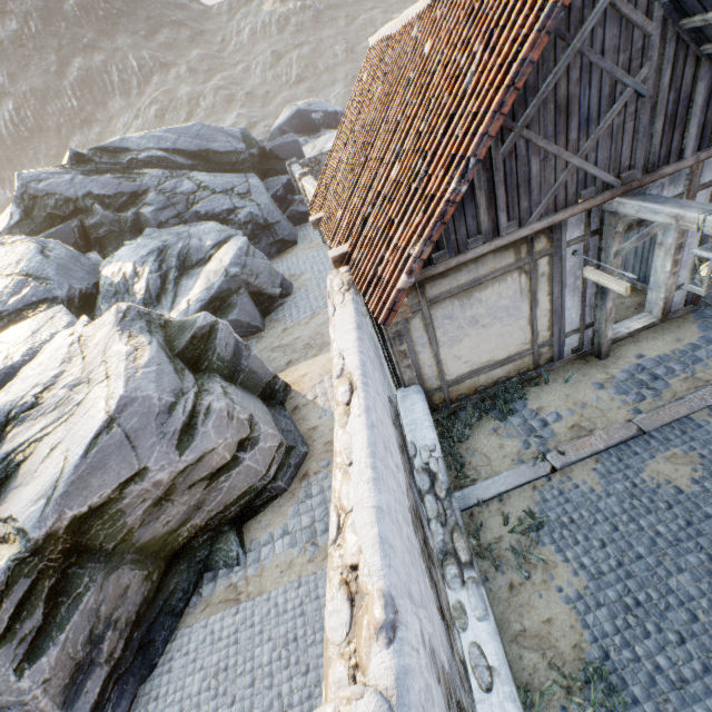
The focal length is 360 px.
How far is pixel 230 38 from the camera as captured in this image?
7319 cm

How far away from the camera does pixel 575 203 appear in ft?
15.8

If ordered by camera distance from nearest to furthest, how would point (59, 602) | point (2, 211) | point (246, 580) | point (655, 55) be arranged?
point (655, 55) → point (59, 602) → point (246, 580) → point (2, 211)

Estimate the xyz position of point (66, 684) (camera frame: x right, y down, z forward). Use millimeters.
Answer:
(-3501, 3972, 4301)

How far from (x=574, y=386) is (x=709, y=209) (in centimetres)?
323

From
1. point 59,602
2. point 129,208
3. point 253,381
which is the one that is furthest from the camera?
point 129,208

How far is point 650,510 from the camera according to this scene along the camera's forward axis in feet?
14.9

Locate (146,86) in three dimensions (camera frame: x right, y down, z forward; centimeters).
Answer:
(-3906, -5025, 6631)

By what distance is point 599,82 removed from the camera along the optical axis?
4090 mm

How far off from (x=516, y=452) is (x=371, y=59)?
9.36 metres

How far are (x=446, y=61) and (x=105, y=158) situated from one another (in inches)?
828

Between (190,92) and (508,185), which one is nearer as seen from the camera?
(508,185)

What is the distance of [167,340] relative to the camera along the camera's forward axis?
711cm

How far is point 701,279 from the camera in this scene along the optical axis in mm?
4359

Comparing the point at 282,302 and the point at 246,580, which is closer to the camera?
the point at 246,580

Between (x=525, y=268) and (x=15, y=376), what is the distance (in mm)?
10438

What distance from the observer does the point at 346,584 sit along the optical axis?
2.16 meters

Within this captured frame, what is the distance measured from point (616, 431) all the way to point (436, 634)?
14.0 ft

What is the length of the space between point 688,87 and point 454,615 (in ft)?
22.0

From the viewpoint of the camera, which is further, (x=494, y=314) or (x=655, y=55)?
(x=494, y=314)

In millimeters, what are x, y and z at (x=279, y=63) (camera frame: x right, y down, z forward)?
(-13178, -50500, 61562)

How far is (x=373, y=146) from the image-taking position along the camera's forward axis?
6656mm

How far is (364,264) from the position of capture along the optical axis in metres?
5.34
